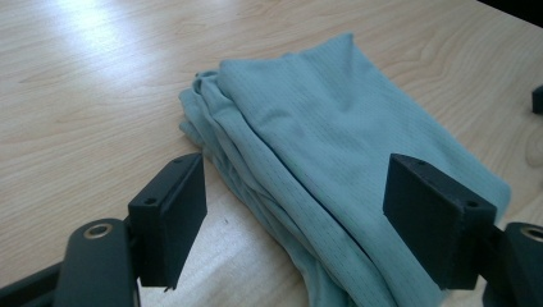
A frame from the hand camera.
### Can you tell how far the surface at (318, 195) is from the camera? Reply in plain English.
I'd estimate 119 millimeters.

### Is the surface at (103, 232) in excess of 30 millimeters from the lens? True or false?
true

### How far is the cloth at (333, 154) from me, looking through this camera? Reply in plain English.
It's roughly 145 millimeters from the lens.

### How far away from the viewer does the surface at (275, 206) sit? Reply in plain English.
Maybe 125 millimeters.

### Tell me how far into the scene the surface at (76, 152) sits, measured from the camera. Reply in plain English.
Close to 174 millimeters.

